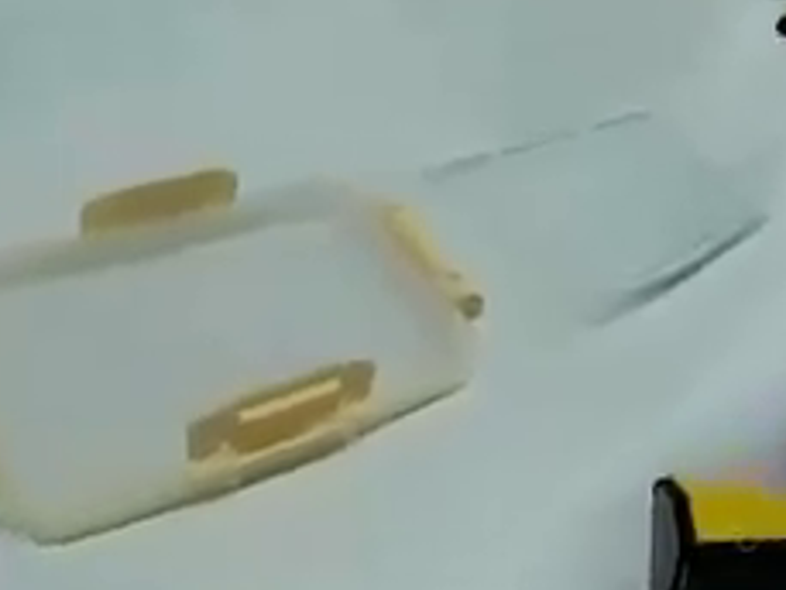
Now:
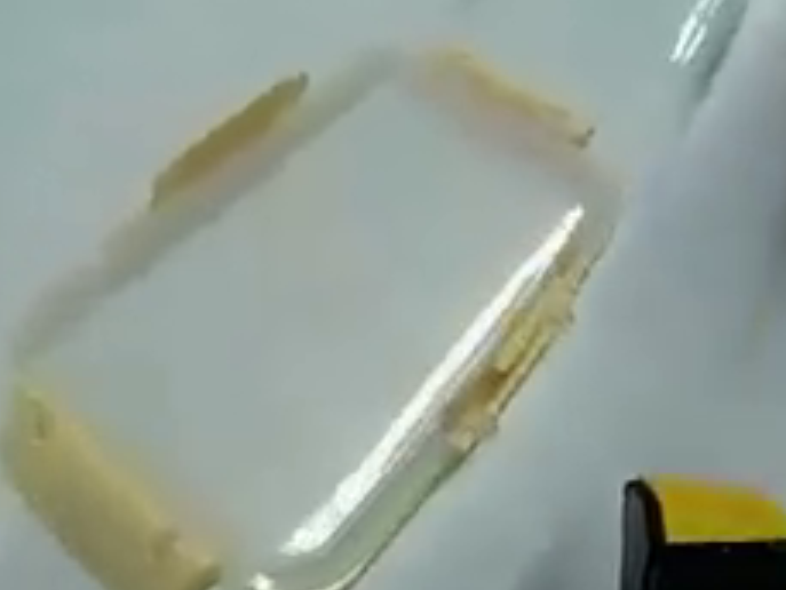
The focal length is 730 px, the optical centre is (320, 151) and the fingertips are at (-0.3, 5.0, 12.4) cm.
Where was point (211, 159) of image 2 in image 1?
[135, 214]
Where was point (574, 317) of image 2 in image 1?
[363, 442]
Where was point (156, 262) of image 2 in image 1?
[63, 276]
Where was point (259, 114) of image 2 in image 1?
[184, 193]
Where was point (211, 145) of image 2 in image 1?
[132, 201]
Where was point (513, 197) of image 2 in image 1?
[372, 332]
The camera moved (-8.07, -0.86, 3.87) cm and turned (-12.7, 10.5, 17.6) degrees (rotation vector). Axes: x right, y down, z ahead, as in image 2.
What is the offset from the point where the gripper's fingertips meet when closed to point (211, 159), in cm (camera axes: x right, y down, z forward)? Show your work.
Same point in image 1: (135, 214)
Lens distortion: small
Corrected for the turn = (135, 214) rotated by (12.7, -10.5, -17.6) degrees = (-9, 130)
Disparity in x = -9 - 211 = -220 px
Pixels from centre = -9 - 320 = -329 px
Depth = (focal length × move right - pixels from centre × move ahead) / disparity = (730 × (-8.07) - (-329) × 3.87) / (-220) = (-5891.1 - (-1273.23)) / (-220) = -4617.87 / (-220) = 21.0 cm
Right of the camera = (x - centre x) × depth / focal length = (211 - 320) × 21.0 / 730 = -3.1 cm
Down from the camera = (y - centre y) × depth / focal length = (159 - 151) × 21.0 / 730 = 0.2 cm
From the fingertips = (right, down, depth) - fingertips = (-3.1, 0.2, 21.0) - (-0.3, 5.0, 12.4) = (-2.8, -4.8, 8.6) cm
Between the fingers? no
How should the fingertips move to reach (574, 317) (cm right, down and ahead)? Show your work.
Same point in image 1: (363, 442)
Lens distortion: significant, but it mostly cancels in the depth
Corrected for the turn = (363, 442) rotated by (12.7, -10.5, -17.6) degrees = (289, 264)
Disparity in x = 289 - 574 = -285 px
Pixels from centre = 289 - 320 = -31 px
Depth = (focal length × move right - pixels from centre × move ahead) / disparity = (730 × (-8.07) - (-31) × 3.87) / (-285) = (-5891.1 - (-119.97)) / (-285) = -5771.13 / (-285) = 20.2 cm
Right of the camera ≈ 7.5 cm
Down from the camera ≈ 4.9 cm
From the fingertips = (right, down, depth) - fingertips = (7.5, 4.9, 20.2) - (-0.3, 5.0, 12.4) = (7.8, -0.1, 7.8) cm
Between the fingers? no
